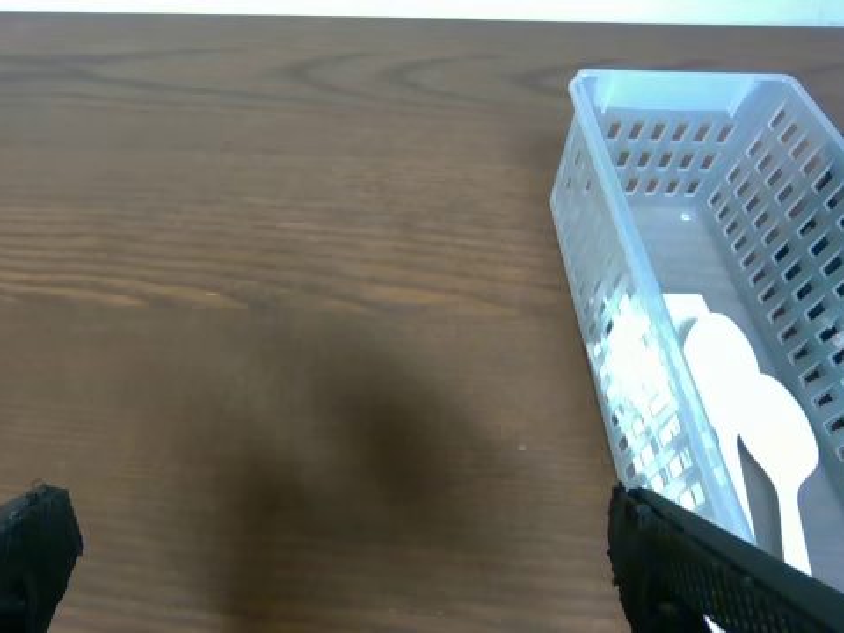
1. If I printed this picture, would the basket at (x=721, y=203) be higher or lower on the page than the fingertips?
higher
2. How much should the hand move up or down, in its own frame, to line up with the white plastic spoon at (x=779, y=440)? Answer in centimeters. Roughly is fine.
down: 11
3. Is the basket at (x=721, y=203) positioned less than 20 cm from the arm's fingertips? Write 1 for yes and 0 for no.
0
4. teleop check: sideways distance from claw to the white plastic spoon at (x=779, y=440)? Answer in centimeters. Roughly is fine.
right: 22
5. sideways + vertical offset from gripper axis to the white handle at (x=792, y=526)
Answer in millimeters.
right: 211 / down: 131
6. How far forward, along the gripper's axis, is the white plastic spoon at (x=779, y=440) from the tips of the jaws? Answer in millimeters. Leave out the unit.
158
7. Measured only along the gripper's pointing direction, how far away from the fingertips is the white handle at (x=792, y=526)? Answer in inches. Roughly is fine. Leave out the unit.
5
